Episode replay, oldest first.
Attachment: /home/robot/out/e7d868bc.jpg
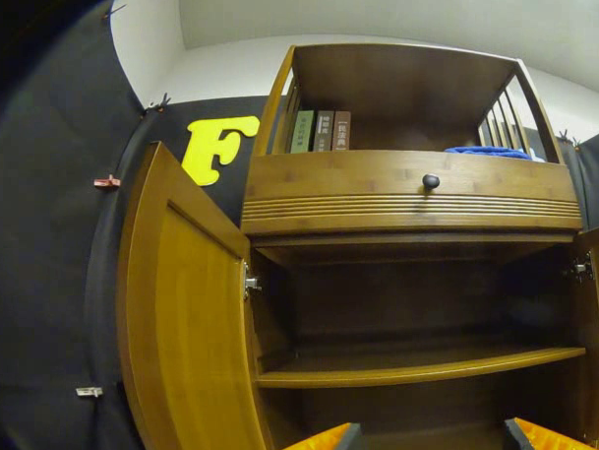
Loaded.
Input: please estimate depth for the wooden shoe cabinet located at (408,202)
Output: roughly 44.3 centimetres
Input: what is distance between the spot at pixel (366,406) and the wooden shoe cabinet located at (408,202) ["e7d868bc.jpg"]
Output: roughly 57.6 centimetres
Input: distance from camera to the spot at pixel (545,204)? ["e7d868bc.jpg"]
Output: roughly 39.9 centimetres
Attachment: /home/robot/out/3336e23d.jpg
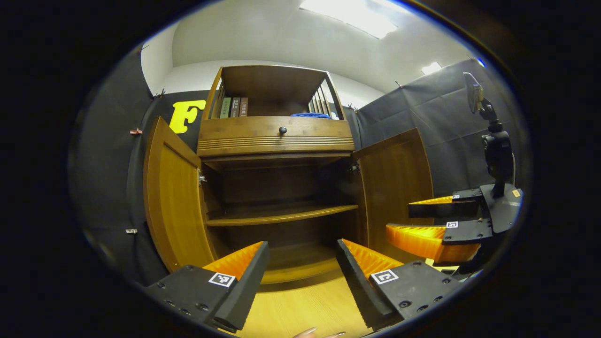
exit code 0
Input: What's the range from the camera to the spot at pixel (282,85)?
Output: roughly 79.3 centimetres
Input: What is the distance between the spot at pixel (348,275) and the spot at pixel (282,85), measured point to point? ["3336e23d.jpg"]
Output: roughly 100.2 centimetres
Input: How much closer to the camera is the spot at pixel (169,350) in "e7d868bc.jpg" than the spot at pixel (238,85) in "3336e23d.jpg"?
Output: 51.6 centimetres
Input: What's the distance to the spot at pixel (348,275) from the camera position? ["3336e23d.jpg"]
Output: roughly 8.5 centimetres
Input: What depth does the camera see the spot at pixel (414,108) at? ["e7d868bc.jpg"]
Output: roughly 90.3 centimetres
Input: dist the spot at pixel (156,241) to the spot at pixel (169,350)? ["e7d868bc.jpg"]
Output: roughly 8.6 centimetres
